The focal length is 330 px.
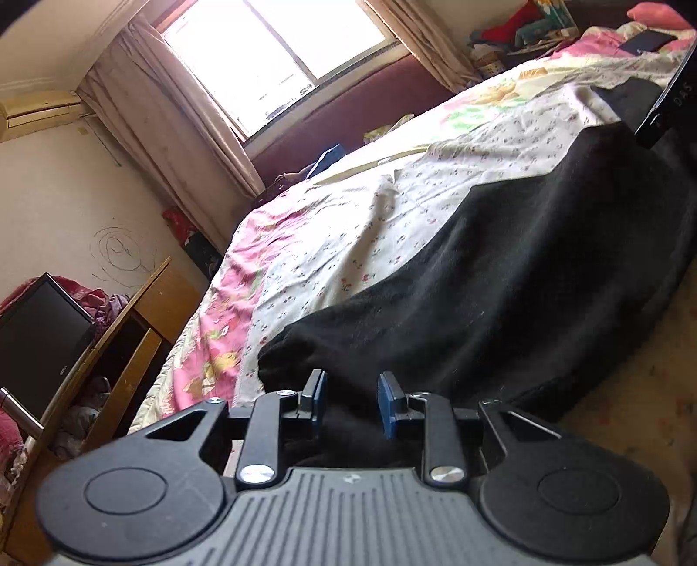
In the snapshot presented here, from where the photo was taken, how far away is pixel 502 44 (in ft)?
4.280

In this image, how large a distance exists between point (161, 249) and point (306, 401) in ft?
7.506

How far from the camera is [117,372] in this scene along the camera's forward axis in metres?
0.904

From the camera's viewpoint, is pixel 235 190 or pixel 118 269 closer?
pixel 118 269

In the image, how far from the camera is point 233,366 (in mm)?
382

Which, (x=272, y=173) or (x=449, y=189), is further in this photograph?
(x=272, y=173)

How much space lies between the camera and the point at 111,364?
903 mm

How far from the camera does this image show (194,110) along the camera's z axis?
1.718 meters

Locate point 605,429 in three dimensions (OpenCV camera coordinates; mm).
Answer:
(127, 63, 116)

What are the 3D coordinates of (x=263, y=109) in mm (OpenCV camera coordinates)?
(-653, -1442, 2047)

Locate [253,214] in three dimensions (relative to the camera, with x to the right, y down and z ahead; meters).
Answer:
(-0.400, -0.363, 1.249)

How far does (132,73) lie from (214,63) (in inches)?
26.13

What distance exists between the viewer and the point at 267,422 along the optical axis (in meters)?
0.083

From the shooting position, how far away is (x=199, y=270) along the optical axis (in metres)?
2.223

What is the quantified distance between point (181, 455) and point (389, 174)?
0.590 metres

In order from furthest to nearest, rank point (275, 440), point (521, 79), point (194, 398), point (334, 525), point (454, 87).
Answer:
1. point (454, 87)
2. point (521, 79)
3. point (194, 398)
4. point (275, 440)
5. point (334, 525)

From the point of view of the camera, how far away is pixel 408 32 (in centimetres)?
148.6

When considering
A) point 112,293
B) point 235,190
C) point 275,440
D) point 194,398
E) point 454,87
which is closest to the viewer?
point 275,440

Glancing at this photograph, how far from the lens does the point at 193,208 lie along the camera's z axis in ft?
6.647

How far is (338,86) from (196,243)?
149.6cm

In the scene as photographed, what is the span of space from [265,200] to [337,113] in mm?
760

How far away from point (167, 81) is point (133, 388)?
6.828 ft

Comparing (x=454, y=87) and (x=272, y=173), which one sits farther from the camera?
(x=272, y=173)
